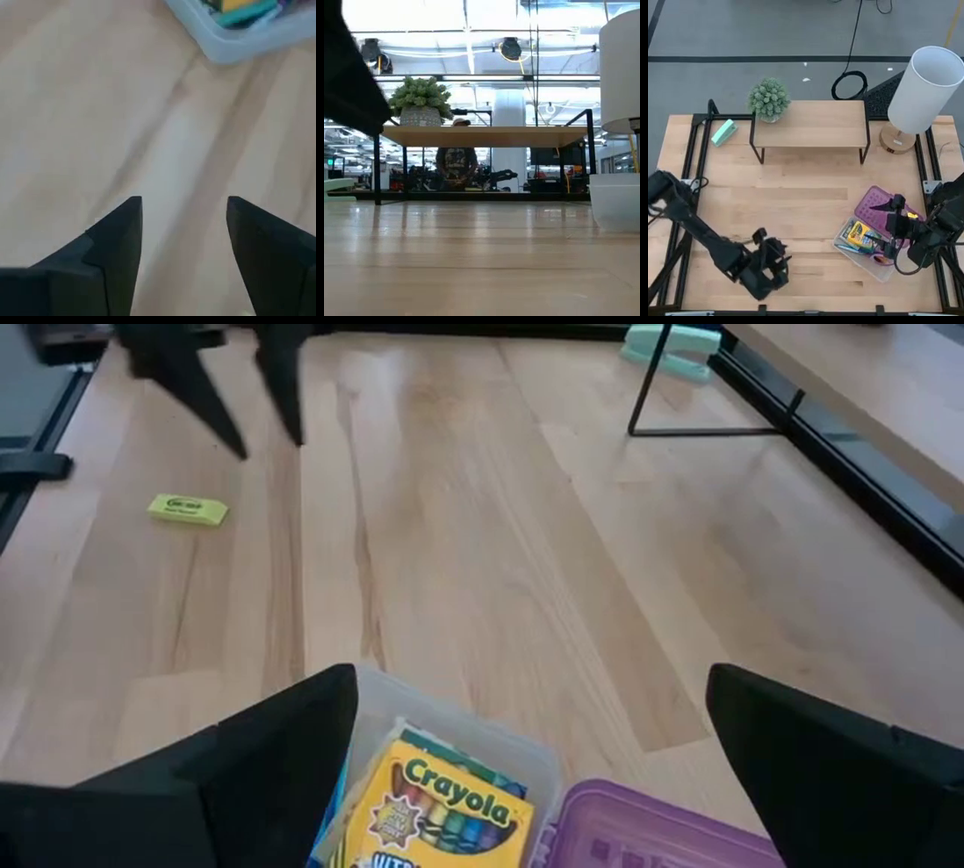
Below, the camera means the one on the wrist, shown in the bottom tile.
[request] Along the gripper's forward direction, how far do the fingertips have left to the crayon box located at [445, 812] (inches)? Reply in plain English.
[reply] The fingertips would draw even with the crayon box located at [445, 812] after a forward move of 2.6 in.
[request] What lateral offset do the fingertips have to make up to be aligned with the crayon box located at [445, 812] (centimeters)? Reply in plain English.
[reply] The left-right offset of the crayon box located at [445, 812] with respect to the end effector is 2.7 cm to the left.
